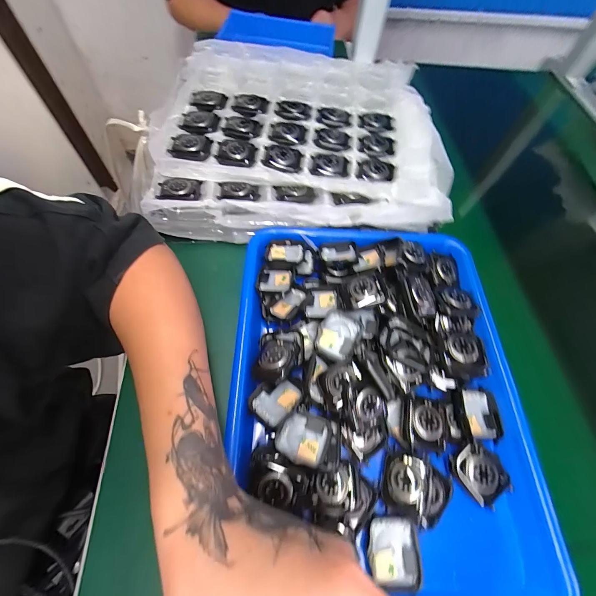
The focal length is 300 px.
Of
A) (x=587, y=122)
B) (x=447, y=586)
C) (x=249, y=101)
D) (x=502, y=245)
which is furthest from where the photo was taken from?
(x=502, y=245)

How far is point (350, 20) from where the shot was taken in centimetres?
75.9

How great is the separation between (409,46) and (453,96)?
47.5cm

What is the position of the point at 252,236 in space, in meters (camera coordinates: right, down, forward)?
(-0.051, -0.069, 0.332)

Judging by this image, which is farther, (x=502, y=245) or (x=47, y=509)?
(x=502, y=245)

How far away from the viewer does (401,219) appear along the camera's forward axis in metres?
0.332

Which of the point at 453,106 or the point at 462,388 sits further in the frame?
the point at 453,106

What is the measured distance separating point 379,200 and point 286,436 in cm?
26.2

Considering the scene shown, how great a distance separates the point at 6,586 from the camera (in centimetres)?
22.4

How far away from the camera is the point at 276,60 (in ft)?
1.460

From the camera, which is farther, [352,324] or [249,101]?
[249,101]

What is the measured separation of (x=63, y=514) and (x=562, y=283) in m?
1.149

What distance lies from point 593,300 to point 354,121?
0.871m

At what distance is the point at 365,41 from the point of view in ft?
1.696

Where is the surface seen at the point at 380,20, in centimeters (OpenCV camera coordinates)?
(13.9, -46.9, 50.0)

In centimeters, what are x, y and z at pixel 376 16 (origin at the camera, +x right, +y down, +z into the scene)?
(13.0, -46.4, 48.8)

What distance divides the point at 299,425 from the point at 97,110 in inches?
52.63

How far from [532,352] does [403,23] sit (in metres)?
1.036

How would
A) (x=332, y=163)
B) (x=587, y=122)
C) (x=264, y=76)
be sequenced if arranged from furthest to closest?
(x=587, y=122)
(x=264, y=76)
(x=332, y=163)

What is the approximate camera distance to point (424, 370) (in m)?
0.252

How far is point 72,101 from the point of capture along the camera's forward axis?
104.7 cm

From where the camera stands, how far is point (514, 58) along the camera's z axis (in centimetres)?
111.8

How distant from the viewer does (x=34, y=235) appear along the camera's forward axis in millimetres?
197
